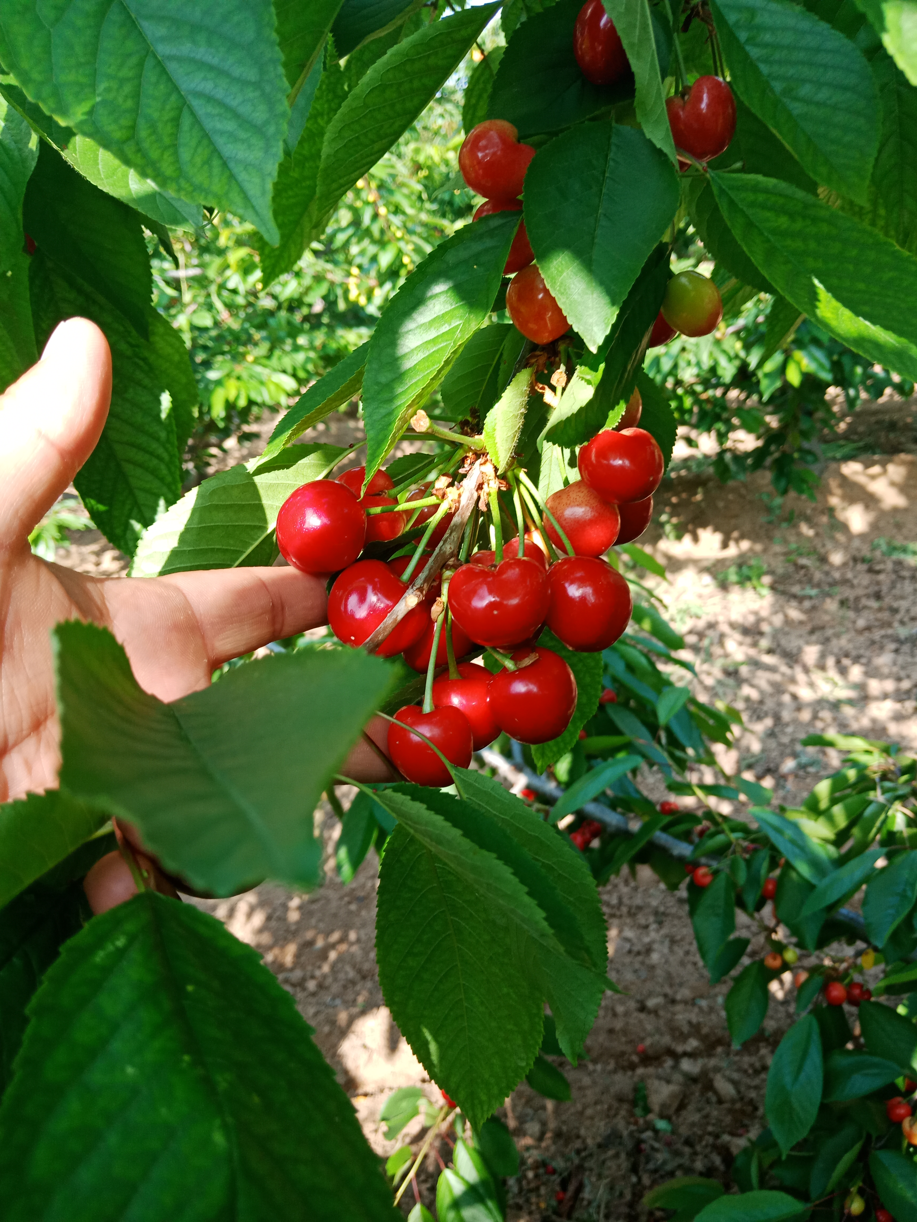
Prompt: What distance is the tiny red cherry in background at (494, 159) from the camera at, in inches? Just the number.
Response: 9.8

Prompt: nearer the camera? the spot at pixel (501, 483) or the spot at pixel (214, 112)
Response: spot at pixel (214, 112)

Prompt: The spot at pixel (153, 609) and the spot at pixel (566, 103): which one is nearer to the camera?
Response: spot at pixel (566, 103)

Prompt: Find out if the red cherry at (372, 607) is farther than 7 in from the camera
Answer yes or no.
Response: Yes

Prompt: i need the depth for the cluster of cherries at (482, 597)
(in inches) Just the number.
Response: 9.8

